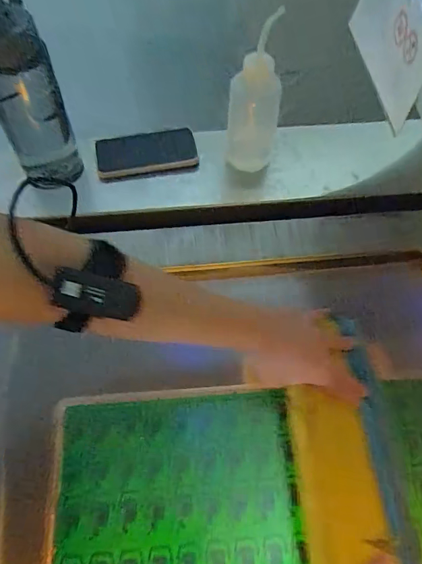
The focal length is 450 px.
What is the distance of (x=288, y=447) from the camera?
0.543 m

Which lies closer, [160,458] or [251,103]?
[160,458]

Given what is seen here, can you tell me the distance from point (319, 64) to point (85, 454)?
63.6cm

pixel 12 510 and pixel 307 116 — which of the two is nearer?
pixel 12 510

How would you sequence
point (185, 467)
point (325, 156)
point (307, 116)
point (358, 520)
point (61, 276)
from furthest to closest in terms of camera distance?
point (307, 116), point (325, 156), point (185, 467), point (358, 520), point (61, 276)

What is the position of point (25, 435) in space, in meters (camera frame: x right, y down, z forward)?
(-0.287, 0.238, 0.690)

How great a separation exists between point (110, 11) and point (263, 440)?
781 millimetres

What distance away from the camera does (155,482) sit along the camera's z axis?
1.714 feet

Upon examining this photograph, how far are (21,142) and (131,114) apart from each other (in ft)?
1.540

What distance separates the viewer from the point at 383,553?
46.1 cm

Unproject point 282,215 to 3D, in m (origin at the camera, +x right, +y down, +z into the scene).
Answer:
(0.110, -0.102, 0.691)

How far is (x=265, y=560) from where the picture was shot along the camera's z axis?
1.589 feet

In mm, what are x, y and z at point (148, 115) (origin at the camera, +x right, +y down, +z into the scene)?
(-146, -389, 1078)

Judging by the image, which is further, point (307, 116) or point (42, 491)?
point (307, 116)

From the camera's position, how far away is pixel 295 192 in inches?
27.67

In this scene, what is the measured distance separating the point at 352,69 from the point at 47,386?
0.665m

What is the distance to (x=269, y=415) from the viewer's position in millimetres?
561

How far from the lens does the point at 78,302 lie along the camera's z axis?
0.366 metres

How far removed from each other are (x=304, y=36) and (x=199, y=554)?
670mm

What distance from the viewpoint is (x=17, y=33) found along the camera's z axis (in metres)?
0.523

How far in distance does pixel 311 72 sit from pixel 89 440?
0.619 meters

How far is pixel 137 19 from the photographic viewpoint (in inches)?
32.62

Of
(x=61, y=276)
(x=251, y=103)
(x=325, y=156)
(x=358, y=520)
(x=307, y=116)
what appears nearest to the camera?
(x=61, y=276)
